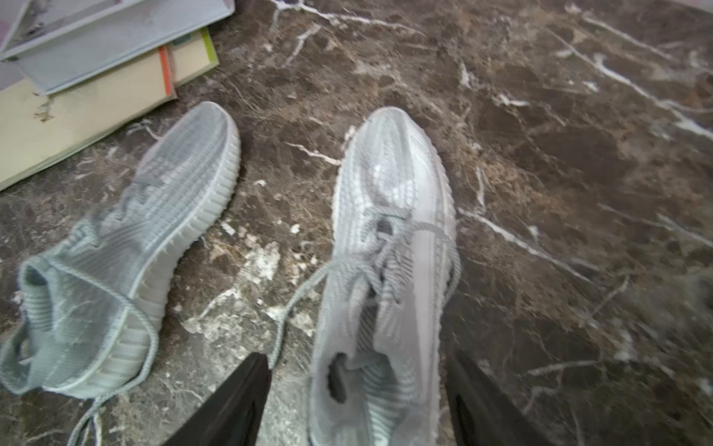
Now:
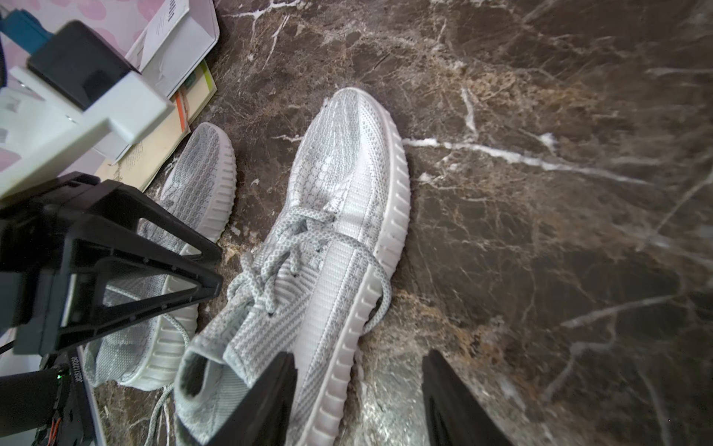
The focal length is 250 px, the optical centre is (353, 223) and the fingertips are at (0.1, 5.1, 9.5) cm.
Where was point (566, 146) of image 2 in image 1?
[545, 240]
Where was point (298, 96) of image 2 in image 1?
[321, 112]
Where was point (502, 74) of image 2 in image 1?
[509, 168]
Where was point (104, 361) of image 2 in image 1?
[44, 362]
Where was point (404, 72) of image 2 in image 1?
[431, 134]
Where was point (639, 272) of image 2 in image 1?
[579, 342]
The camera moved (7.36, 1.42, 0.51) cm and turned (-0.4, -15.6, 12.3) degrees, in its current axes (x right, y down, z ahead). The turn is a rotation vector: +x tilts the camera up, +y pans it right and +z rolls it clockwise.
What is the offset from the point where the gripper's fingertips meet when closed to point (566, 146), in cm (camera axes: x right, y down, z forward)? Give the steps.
Same point in image 1: (545, 240)
Lens distortion: small
Without the rotation = (545, 240) rotated by (0.4, 15.6, -12.3) degrees = (684, 180)
Disparity in x = 684 − 566 = 118 px
Pixels from centre = 684 − 353 = 331 px
Depth = (focal length × move right − pixels from centre × move ahead) / disparity = (250 × 7.36 − 331 × 0.51) / 118 = (1840 − 168.81) / 118 = 1671.19 / 118 = 14.2 cm
Right of the camera ≈ 12.2 cm
Down from the camera ≈ -4.1 cm
Offset = (right, down, depth) − fingertips = (12.2, -4.1, 14.2) − (0.1, 5.1, 9.5) = (12.1, -9.2, 4.7) cm
Between the fingers? no
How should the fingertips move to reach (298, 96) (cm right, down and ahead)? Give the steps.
Same point in image 1: (321, 112)
Lens distortion: small
Without the rotation = (321, 112) rotated by (0.4, 15.6, -12.3) degrees = (366, 113)
Disparity in x = 366 − 298 = 68 px
Pixels from centre = 366 − 353 = 13 px
Depth = (focal length × move right − pixels from centre × move ahead) / disparity = (250 × 7.36 − 13 × 0.51) / 68 = (1840 − 6.63) / 68 = 1833.37 / 68 = 27.0 cm
Right of the camera ≈ -6.0 cm
Down from the camera ≈ -12.8 cm
Offset = (right, down, depth) − fingertips = (-6.0, -12.8, 27.0) − (0.1, 5.1, 9.5) = (-6.1, -17.9, 17.5) cm
Between the fingers? no
